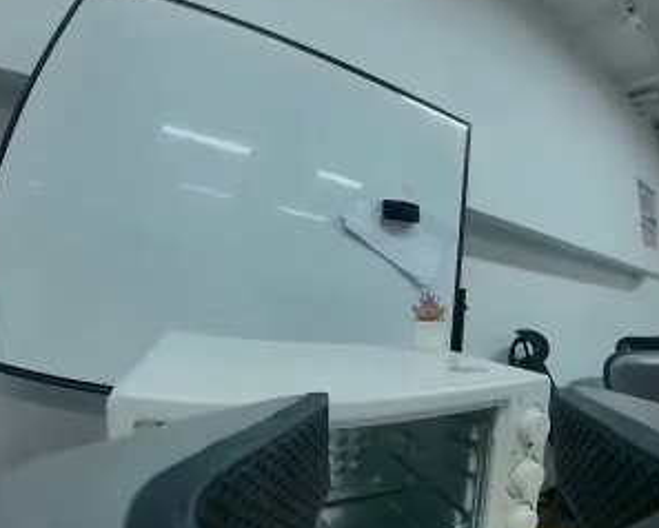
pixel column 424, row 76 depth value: 44.2 inches
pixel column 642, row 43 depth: 53.4 inches
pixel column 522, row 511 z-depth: 11.6 inches
